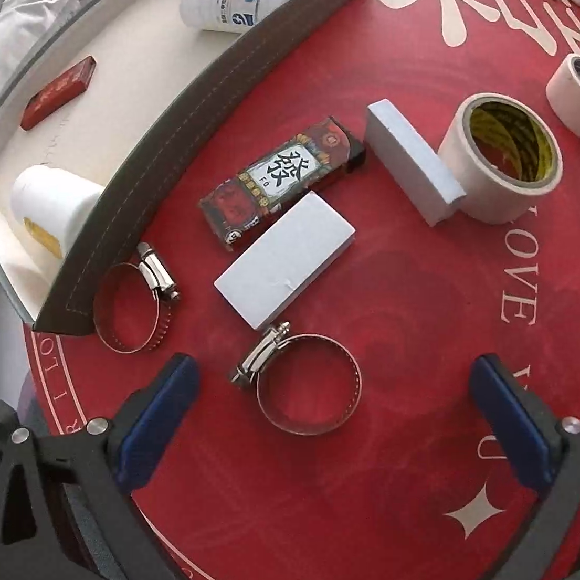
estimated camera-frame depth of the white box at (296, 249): 0.11 meters
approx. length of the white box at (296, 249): 0.05 meters
